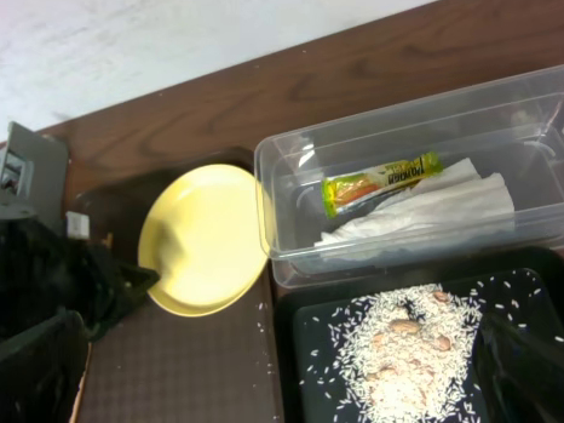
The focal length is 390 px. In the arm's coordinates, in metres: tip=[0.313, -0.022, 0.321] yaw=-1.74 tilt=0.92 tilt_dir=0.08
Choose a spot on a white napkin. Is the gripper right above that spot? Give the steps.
White napkin: pixel (437, 211)
Where the gripper would land: (378, 384)
Gap right in the image ~ 0.076 m
Gap up in the image ~ 0.160 m
Image right, in the arm's axes = (cos(yaw), sin(yaw)) = (cos(-1.74), sin(-1.74)) = (-0.168, -0.986)
Image up, in the arm's axes = (-sin(yaw), cos(yaw)) = (0.986, -0.168)
Move = gap right * image right + gap up * image up = 0.076 * (-0.168, -0.986) + 0.160 * (0.986, -0.168) = (0.145, -0.102) m
New position = tip + move = (0.313, -0.022) + (0.145, -0.102) = (0.458, -0.124) m
Length of the move = sqrt(0.145**2 + (-0.102)**2) = 0.177 m
Lined up (within 0.02 m)? 0.177 >= 0.02, so no
